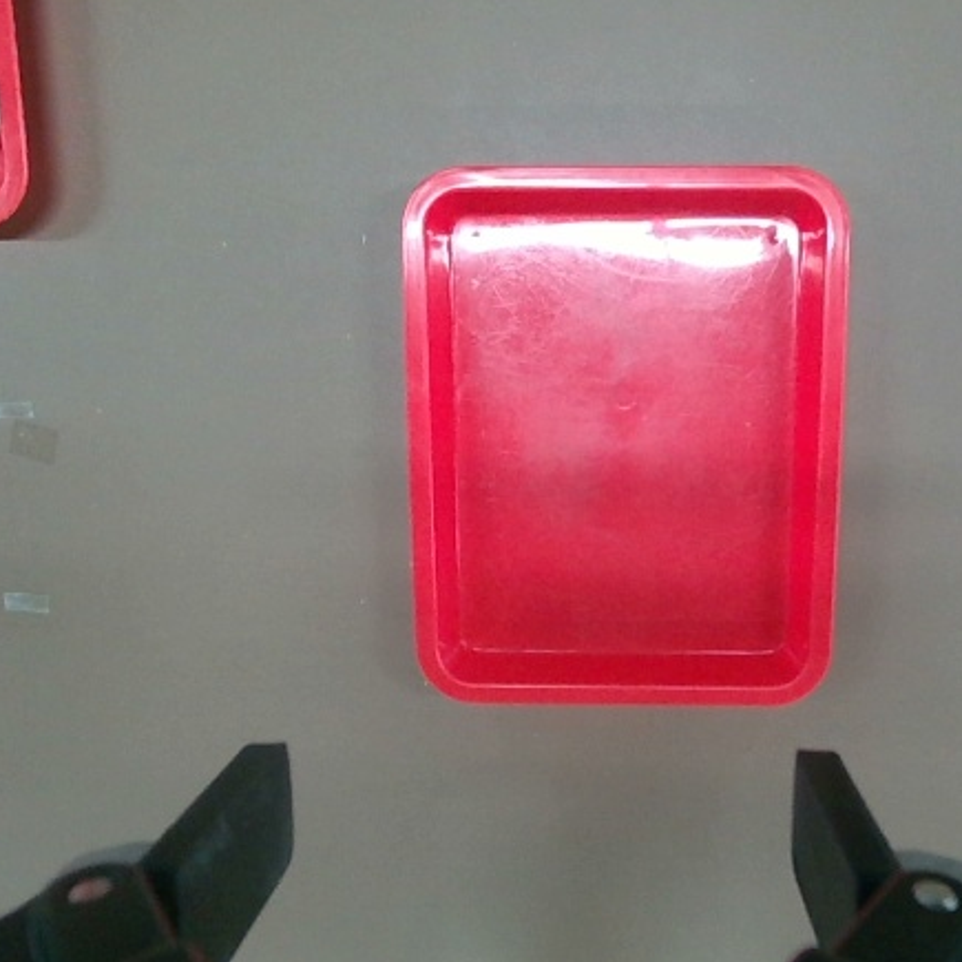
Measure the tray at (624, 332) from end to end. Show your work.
True size ≈ 32.8 cm
Endpoints: (625, 169), (625, 702)
Size in the image = 702 - 169 = 533 px
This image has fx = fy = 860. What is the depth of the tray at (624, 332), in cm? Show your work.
Depth = focal length × true size / size in the image = 860 × 32.8 / 533 = 52.9 cm
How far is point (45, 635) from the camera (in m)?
0.583
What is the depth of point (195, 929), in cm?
11.6
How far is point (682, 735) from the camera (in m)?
0.584
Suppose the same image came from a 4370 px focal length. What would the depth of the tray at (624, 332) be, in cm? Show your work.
Depth = focal length × true size / size in the image = 4370 × 32.8 / 533 = 268.9 cm
